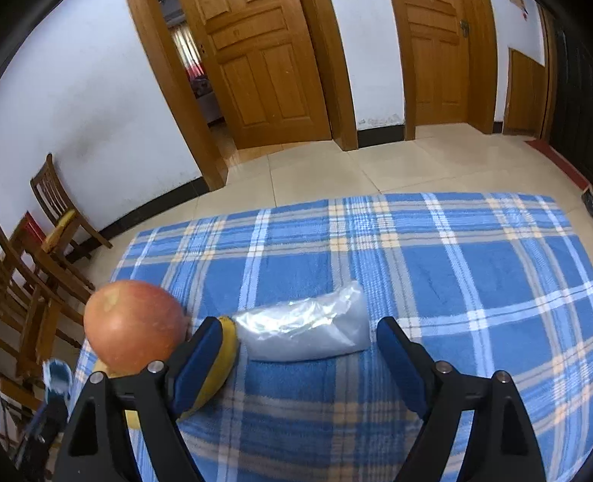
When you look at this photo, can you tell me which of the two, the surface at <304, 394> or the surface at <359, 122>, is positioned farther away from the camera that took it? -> the surface at <359, 122>
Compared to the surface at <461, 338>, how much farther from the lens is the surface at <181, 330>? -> approximately 2.9 cm
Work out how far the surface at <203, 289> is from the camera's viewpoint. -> approximately 17.2 cm
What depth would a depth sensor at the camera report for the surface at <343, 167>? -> approximately 126.0 cm
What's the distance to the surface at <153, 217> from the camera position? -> approximately 143.5 cm
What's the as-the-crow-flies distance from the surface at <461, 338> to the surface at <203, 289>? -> approximately 18.5 cm
